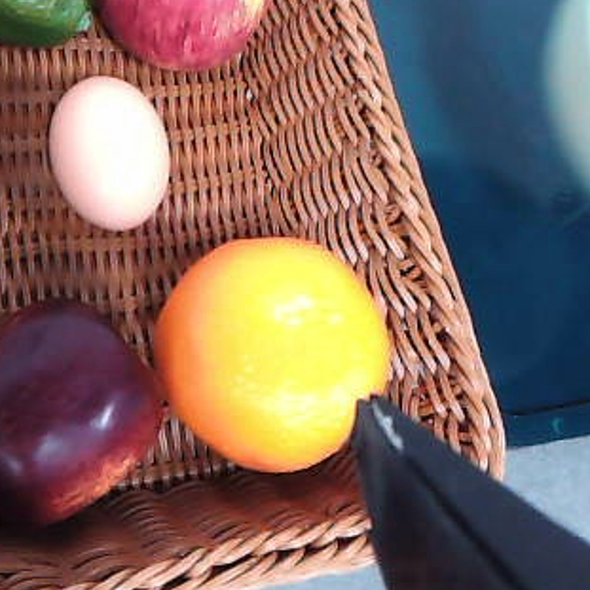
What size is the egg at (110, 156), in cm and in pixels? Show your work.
Physical size ≈ 5.6 cm
Opposite edges: (110, 78), (110, 228)
Size in the image = 228 - 78 = 150 px
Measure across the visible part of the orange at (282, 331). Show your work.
Physical size ≈ 7.4 cm
Opposite edges: (206, 440), (336, 256)
Size in the image = √((336 - 206)² + (440 - 256)²) = 225 px
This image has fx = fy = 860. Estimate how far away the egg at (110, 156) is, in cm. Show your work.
Depth = focal length × physical size / size in the image = 860 × 5.6 / 150 = 32.1 cm
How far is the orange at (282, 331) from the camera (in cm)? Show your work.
Depth = focal length × physical size / size in the image = 860 × 7.4 / 225 = 28.3 cm
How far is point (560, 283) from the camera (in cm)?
38.0
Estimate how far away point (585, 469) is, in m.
0.354
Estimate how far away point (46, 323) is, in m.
0.258
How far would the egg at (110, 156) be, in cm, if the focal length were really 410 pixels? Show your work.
Depth = focal length × physical size / size in the image = 410 × 5.6 / 150 = 15.3 cm
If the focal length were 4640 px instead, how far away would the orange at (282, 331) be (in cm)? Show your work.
Depth = focal length × physical size / size in the image = 4640 × 7.4 / 225 = 152.6 cm
